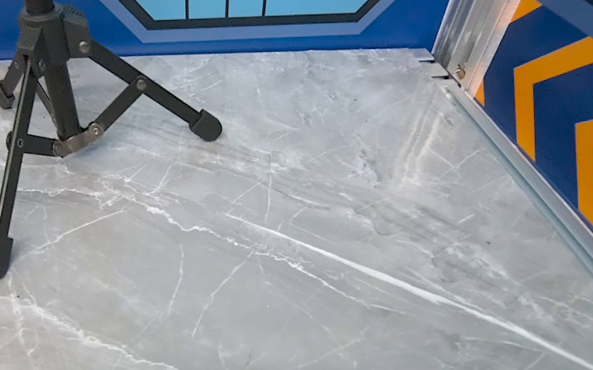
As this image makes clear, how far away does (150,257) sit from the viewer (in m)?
0.23

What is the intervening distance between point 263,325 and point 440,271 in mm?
105

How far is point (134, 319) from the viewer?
7.90 inches

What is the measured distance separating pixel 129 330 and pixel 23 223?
9.9 cm

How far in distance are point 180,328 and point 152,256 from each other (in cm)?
4.8

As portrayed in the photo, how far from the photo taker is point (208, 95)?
362 mm

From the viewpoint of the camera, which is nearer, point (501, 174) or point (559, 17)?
point (501, 174)

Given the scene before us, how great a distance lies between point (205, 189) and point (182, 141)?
0.170 ft

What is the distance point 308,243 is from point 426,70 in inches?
9.38

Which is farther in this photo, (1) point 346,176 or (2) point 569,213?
(2) point 569,213

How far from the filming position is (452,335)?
0.23 meters

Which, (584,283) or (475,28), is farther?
(475,28)

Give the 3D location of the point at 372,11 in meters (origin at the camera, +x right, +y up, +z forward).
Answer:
(0.065, 0.151, 0.470)

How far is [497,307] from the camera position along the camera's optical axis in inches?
9.73

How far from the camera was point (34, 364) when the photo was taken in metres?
0.17

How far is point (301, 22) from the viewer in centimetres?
45.8

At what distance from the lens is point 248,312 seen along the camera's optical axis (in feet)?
0.71

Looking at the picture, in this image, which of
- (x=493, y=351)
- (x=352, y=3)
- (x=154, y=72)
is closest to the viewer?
(x=493, y=351)

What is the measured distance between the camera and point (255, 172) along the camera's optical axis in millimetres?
298

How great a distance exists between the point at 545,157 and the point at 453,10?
0.515ft

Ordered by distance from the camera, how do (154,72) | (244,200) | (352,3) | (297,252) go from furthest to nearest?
(352,3)
(154,72)
(244,200)
(297,252)

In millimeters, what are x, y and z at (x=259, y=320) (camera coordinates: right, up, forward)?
(-19, -63, 215)

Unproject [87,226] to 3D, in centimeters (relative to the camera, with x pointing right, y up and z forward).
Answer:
(-12.3, -2.2, 23.9)
